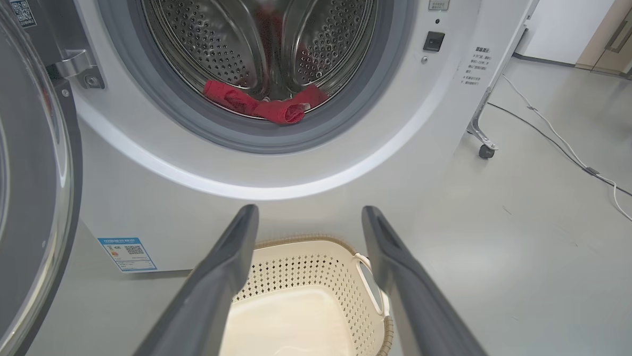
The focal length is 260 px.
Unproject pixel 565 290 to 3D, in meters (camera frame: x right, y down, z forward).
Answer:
(0.580, 0.262, 0.589)

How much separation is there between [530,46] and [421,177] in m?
3.241

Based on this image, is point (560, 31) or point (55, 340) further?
point (560, 31)

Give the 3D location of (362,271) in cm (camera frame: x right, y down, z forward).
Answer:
(7.3, 14.6, 41.1)

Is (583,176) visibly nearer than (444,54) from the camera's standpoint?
No

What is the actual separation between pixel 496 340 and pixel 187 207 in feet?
1.956

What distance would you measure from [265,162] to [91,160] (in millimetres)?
215

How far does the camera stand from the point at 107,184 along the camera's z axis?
1.104 ft

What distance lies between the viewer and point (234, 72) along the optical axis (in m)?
0.623

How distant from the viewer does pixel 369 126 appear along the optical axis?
14.20 inches

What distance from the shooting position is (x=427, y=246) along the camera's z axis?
639 mm

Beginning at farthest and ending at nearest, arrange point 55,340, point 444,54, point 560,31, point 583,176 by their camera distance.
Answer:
point 560,31, point 583,176, point 55,340, point 444,54

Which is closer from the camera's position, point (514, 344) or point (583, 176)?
point (514, 344)

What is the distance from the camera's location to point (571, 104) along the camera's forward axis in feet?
5.530

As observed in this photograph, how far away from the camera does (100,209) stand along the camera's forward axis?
363mm

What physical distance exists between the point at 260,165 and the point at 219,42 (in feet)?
1.238

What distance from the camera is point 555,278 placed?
61.0cm

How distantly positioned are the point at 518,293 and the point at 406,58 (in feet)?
1.918

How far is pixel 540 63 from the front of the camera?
2.603m

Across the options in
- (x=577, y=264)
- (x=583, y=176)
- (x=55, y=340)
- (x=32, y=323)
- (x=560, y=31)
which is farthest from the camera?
(x=560, y=31)

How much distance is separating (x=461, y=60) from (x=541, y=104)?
5.965ft

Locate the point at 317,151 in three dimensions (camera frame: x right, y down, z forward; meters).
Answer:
(0.002, -0.038, 0.375)

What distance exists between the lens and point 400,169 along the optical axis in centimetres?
39.8
